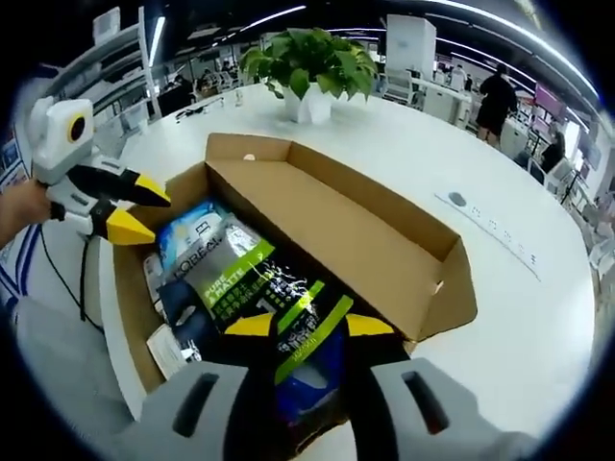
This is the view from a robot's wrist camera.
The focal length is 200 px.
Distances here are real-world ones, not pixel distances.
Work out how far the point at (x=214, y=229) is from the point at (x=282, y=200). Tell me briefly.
~8 centimeters
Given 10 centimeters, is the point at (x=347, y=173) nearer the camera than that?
No.
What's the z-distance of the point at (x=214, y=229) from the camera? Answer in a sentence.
I'd say 20 centimeters.
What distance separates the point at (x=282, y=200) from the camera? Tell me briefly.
20 centimeters.
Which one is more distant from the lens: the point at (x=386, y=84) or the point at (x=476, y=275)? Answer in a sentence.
The farther one is the point at (x=386, y=84).
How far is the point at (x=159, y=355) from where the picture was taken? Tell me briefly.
10 centimeters.
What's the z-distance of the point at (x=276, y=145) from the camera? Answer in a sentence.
That's 31 centimeters.
